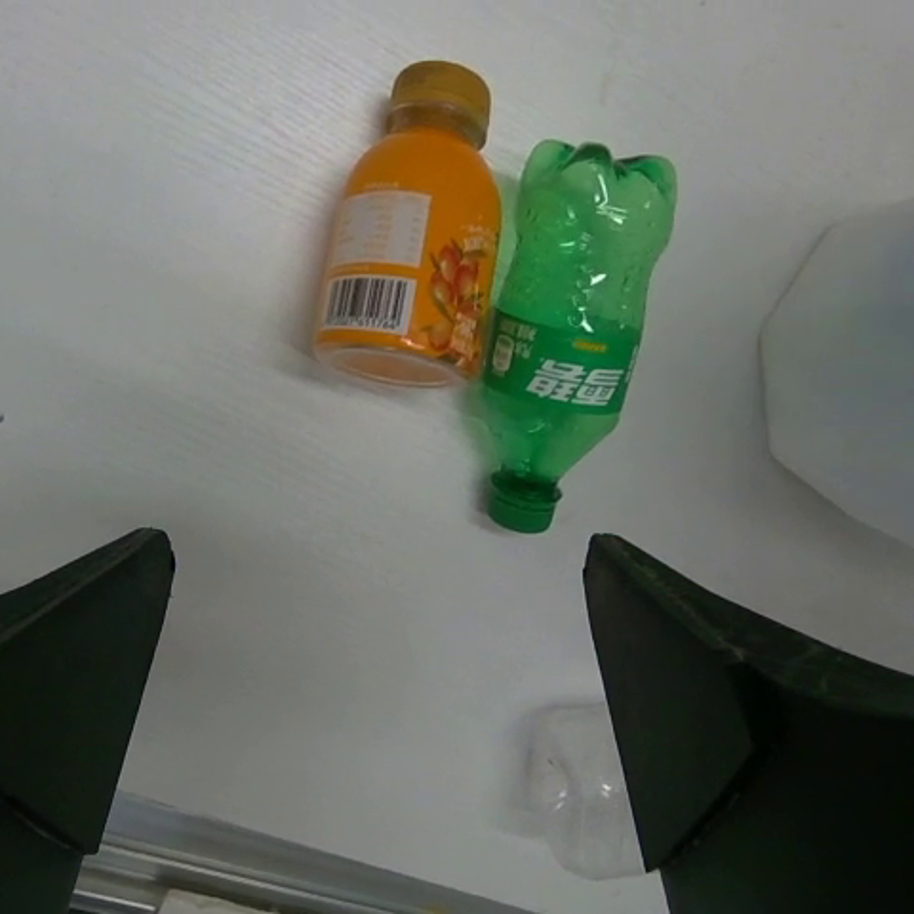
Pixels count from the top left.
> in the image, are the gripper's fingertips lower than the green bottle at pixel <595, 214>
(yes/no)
Yes.
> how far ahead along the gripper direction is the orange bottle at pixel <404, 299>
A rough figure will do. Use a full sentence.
Moving straight along its axis, the tool tip reaches the level of the orange bottle at pixel <404, 299> after 123 mm.
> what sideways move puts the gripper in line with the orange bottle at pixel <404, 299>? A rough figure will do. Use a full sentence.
Measured left/right from the fingertips, the orange bottle at pixel <404, 299> sits 6 mm right.
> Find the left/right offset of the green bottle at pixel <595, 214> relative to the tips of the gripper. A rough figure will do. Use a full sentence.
With respect to the gripper tips, the lateral displacement of the green bottle at pixel <595, 214> is 75 mm right.
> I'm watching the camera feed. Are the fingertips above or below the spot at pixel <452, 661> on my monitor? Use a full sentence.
In the picture, the fingertips are above the spot at pixel <452, 661>.
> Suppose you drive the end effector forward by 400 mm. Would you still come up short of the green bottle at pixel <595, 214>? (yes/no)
No
